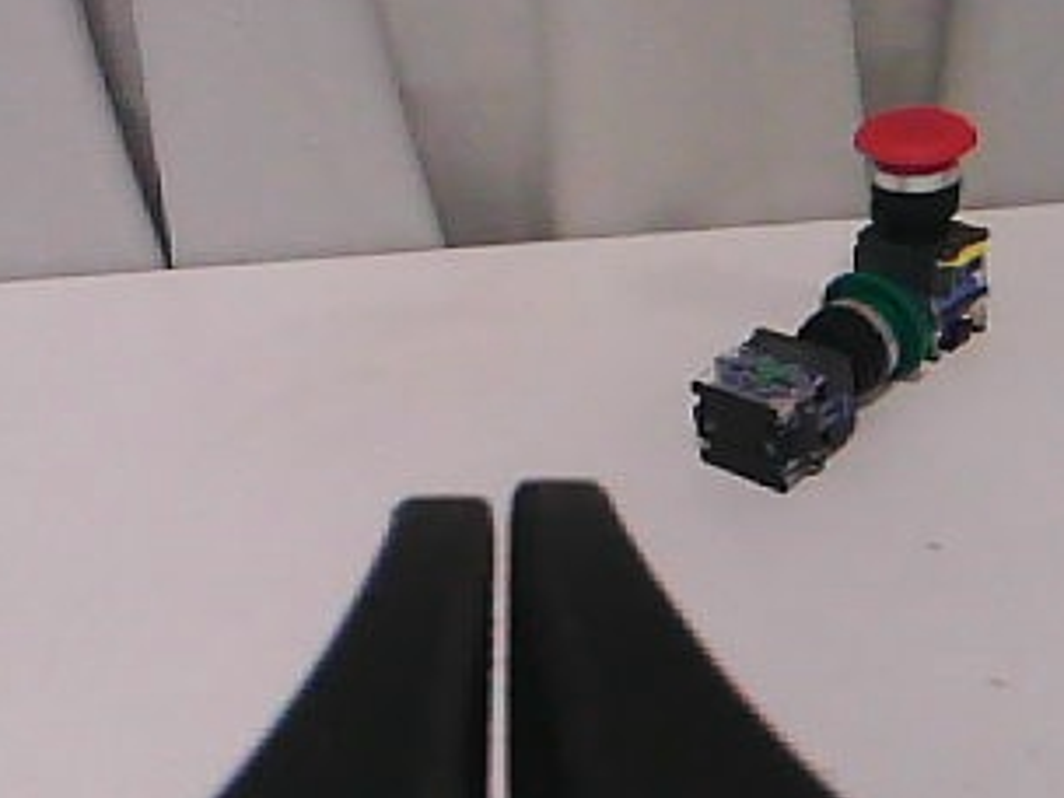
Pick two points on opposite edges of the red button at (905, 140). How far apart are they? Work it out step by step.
Real size ≈ 3.9 cm
Edges: (855, 140), (978, 140)
Size in the image = 978 - 855 = 123 px
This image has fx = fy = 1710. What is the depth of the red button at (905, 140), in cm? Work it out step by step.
Depth = focal length · real size / size in the image = 1710 · 3.9 / 123 = 54.2 cm
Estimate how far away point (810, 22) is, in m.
0.647
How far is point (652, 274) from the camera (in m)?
0.655
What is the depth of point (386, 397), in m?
0.596
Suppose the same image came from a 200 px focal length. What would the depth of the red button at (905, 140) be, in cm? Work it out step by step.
Depth = focal length · real size / size in the image = 200 · 3.9 / 123 = 6.3 cm
